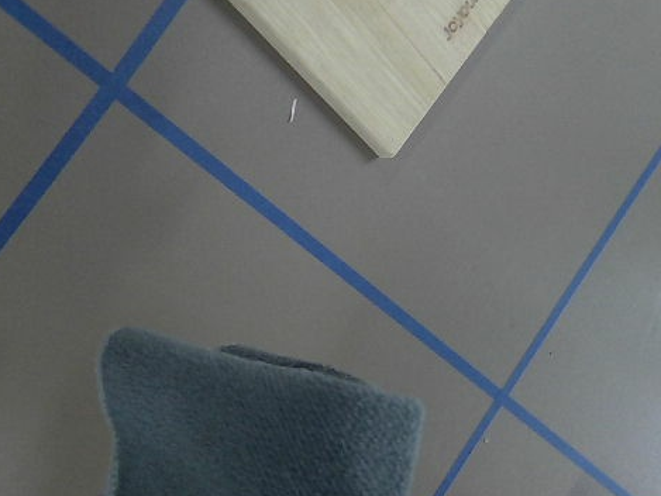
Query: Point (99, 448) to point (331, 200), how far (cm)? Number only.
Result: 21.7
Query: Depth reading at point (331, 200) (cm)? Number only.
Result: 44.4
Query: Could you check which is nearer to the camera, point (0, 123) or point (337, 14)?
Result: point (0, 123)
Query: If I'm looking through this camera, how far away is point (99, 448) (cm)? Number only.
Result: 39.5
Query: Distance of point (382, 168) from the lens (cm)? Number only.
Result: 45.8
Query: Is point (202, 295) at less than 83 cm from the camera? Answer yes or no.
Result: yes
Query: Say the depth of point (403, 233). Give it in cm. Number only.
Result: 47.6
